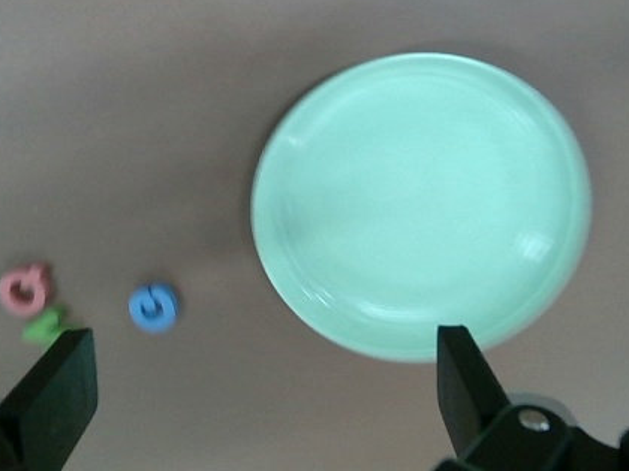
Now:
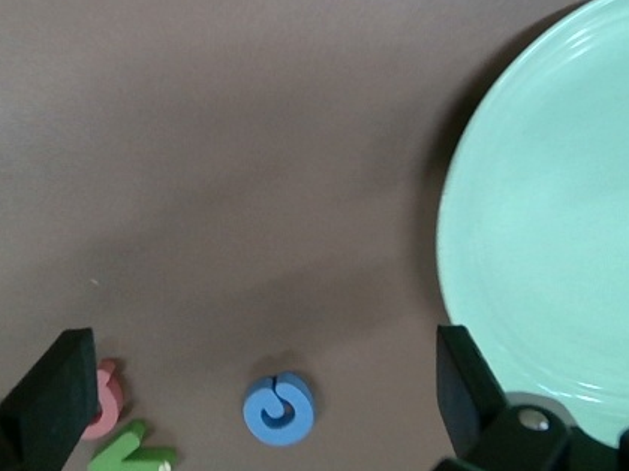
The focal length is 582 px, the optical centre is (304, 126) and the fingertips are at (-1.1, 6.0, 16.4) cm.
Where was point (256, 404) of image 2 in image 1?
[138, 302]
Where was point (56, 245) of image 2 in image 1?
[11, 182]
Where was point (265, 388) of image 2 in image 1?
[144, 291]
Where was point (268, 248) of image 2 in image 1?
[152, 197]
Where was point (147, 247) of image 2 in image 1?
[72, 190]
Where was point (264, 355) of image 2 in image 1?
[145, 269]
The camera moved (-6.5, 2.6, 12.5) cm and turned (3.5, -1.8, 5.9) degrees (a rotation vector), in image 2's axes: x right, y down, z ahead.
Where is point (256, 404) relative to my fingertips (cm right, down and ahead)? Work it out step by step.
Same point in image 1: (138, 302)
Lens distortion: small
With the camera's turn undone = (138, 302) rotated by (-3.5, 1.8, -5.9) degrees = (175, 356)
Shift in x = 175 - 256 = -81 px
Pixels from centre = 175 - 304 = -129 px
Depth = (focal length × move right - pixels from centre × move ahead) / shift = (582 × (-6.5) - (-129) × 12.5) / (-81) = (-3783 - (-1612.5)) / (-81) = -2170.5 / (-81) = 26.8 cm
Right of the camera = (x - centre x) × depth / focal length = (256 - 304) × 26.8 / 582 = -2.2 cm
Down from the camera = (y - centre y) × depth / focal length = (404 - 126) × 26.8 / 582 = 12.8 cm
From the fingertips = (right, down, depth) - fingertips = (-2.2, 12.8, 26.8) - (-1.1, 6.0, 16.4) = (-1.1, 6.8, 10.4) cm
Between the fingers? no
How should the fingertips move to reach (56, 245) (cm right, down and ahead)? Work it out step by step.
Same point in image 1: (11, 182)
Lens distortion: small, but the parallax is too slight for a reliable depth
Depth ≈ 25.4 cm
Right of the camera = (x - centre x) × depth / focal length = (56 - 304) × 25.4 / 582 = -10.8 cm
Down from the camera = (y - centre y) × depth / focal length = (245 - 126) × 25.4 / 582 = 5.2 cm
From the fingertips = (right, down, depth) - fingertips = (-10.8, 5.2, 25.4) - (-1.1, 6.0, 16.4) = (-9.7, -0.8, 9.0) cm
Between the fingers? no
